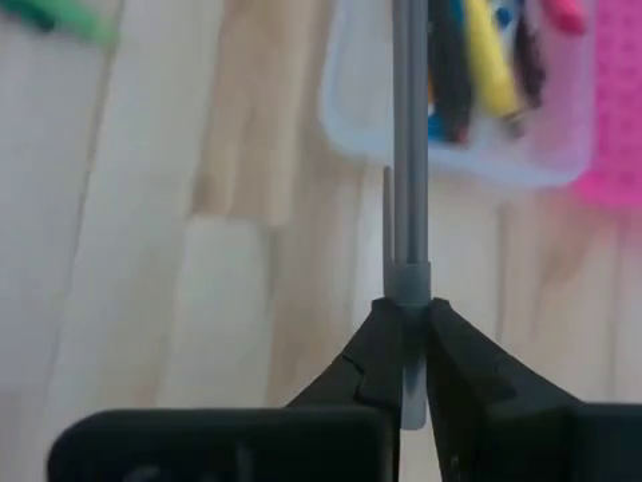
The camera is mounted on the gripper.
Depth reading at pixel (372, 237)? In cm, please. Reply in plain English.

I'd say 21.5 cm.

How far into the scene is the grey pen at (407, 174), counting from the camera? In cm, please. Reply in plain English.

The grey pen at (407, 174) sits about 9.7 cm away.

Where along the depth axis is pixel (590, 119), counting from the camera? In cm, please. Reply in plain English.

The camera is 20.2 cm from pixel (590, 119).

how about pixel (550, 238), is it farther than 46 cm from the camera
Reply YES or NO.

NO

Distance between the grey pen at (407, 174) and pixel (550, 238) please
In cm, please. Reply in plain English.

The distance is about 16.9 cm.

